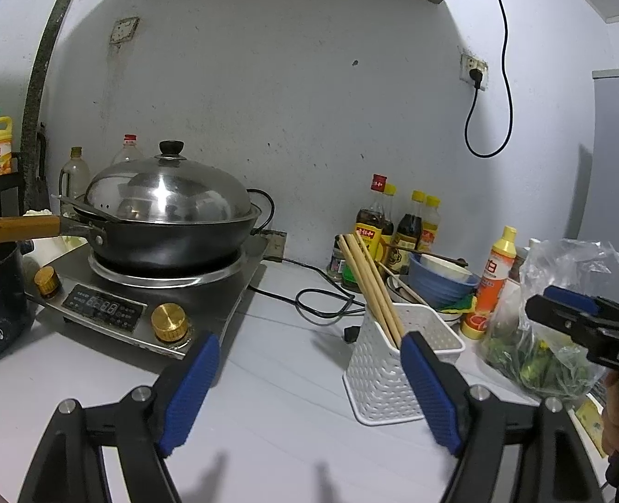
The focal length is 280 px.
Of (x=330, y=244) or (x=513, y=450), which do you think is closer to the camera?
(x=513, y=450)

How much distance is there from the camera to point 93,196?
301 millimetres

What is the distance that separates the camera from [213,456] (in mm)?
210

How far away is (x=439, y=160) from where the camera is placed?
0.662 m

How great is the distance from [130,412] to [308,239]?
673mm

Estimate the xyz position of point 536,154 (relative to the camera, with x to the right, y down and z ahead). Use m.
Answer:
(0.714, -0.313, 0.641)

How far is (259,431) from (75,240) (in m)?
0.520

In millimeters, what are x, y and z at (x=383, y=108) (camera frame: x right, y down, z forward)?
(183, -355, 624)

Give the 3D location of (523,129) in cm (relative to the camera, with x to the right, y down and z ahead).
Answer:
(64.7, -37.5, 62.0)

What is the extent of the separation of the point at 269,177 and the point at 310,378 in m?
0.489

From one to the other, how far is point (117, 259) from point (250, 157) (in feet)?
1.427

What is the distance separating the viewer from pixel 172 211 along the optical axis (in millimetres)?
330

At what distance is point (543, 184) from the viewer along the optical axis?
66.9 centimetres

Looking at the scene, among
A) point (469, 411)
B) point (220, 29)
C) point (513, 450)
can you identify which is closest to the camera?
point (469, 411)

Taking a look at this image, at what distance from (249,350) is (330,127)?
53.1 centimetres

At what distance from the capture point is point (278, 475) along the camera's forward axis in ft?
0.672

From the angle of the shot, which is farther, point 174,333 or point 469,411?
point 174,333

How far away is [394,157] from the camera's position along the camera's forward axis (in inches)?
26.10

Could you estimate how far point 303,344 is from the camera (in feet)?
1.378

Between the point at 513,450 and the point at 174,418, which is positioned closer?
the point at 174,418

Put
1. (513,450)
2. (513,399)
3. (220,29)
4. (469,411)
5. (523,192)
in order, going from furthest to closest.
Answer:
1. (523,192)
2. (220,29)
3. (513,399)
4. (513,450)
5. (469,411)

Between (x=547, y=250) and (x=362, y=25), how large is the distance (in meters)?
0.664

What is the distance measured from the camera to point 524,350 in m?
0.356
